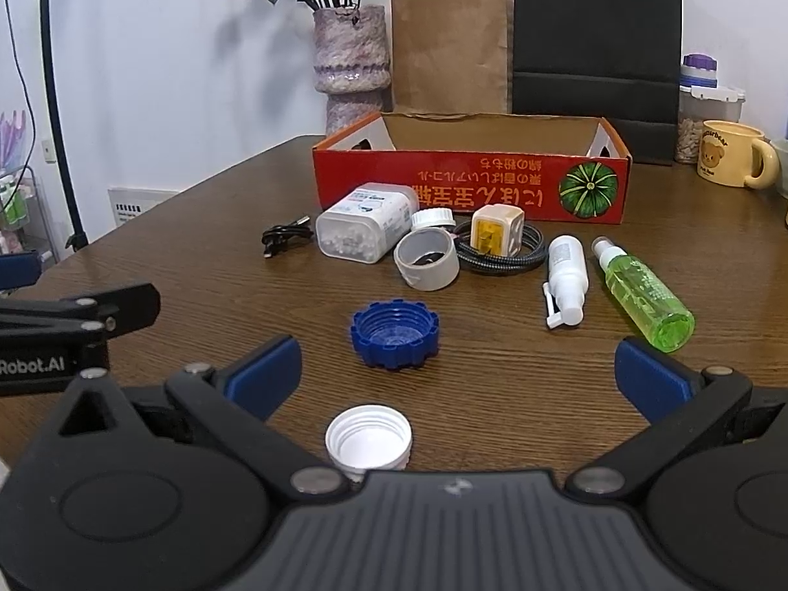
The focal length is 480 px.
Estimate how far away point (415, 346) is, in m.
0.276
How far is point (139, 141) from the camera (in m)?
1.103
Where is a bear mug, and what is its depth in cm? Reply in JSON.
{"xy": [728, 154], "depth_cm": 59.9}
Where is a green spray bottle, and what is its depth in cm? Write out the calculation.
Pixel: (643, 296)
Edge pixels: (622, 308), (657, 276)
Size in pixels = sqrt((657 - 622)^2 + (308 - 276)^2) = 47 px
Physical size ≈ 3.3 cm
Distance from the camera = focal length * physical size / size in pixels = 480 * 3.3 / 47 = 33.7 cm
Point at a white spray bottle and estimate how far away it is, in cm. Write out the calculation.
Pixel: (565, 275)
Edge pixels: (544, 282), (589, 282)
Size in pixels = 589 - 544 = 45 px
Physical size ≈ 3.3 cm
Distance from the camera = focal length * physical size / size in pixels = 480 * 3.3 / 45 = 35.2 cm
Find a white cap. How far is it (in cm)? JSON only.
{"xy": [368, 441], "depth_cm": 21.3}
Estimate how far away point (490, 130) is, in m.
0.701
